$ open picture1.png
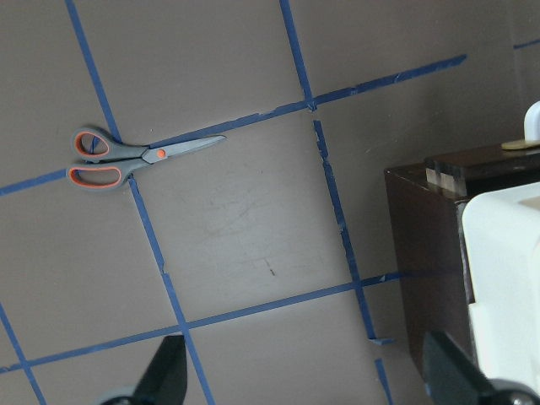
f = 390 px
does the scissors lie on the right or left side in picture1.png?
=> Left
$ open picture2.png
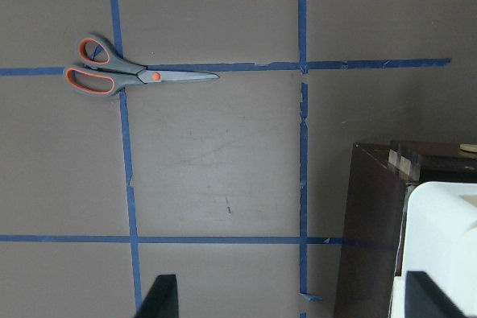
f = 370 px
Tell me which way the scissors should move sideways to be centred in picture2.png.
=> Right
